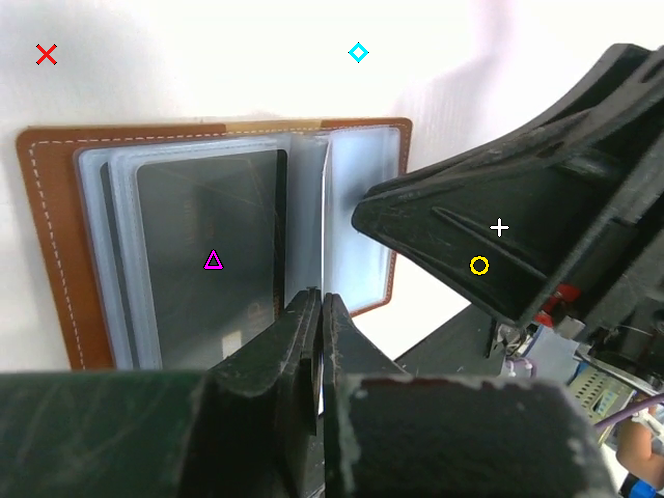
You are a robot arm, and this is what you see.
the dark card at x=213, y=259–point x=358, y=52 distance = 4.0 in
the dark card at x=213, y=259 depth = 5.8 in
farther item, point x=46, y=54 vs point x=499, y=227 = point x=499, y=227
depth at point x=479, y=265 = 6.3 in
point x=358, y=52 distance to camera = 6.4 in
